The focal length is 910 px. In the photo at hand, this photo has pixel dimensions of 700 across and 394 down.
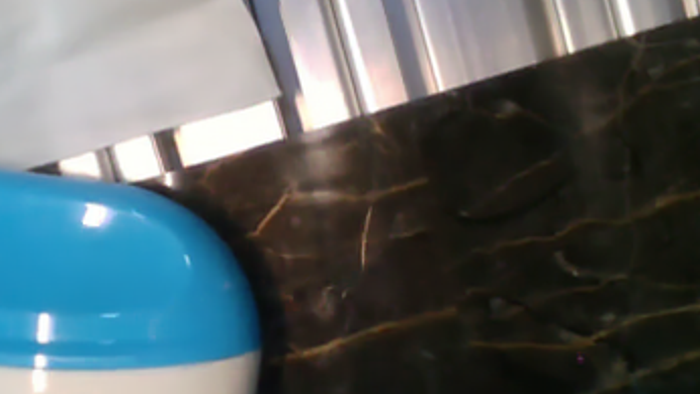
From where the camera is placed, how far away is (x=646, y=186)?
0.907 ft

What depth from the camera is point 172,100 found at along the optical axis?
27.6 centimetres

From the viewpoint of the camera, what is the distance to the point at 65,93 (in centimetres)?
27.3

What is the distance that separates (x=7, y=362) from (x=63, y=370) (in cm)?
1.6

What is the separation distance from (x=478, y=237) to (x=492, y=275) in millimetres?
13

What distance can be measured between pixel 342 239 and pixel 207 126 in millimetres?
54

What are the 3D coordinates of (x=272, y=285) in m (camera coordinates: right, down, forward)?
(-0.024, 0.028, 0.282)

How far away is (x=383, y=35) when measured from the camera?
27.8 cm

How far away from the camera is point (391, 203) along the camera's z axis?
0.279 metres

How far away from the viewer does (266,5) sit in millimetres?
279

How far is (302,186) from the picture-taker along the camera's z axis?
280 mm

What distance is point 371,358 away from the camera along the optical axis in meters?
0.281

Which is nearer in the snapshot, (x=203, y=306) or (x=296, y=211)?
(x=203, y=306)

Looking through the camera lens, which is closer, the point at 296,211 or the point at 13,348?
the point at 13,348

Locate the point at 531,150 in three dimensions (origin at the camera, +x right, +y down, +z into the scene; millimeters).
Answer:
(54, -14, 277)

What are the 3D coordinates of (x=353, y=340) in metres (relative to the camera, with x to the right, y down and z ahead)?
(0.001, 0.045, 0.281)

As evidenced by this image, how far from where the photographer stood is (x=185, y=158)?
0.281 metres

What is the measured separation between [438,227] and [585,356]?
0.060 meters

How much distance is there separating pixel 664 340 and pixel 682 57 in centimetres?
8.4

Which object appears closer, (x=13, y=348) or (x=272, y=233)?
(x=13, y=348)

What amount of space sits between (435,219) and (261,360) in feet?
0.229
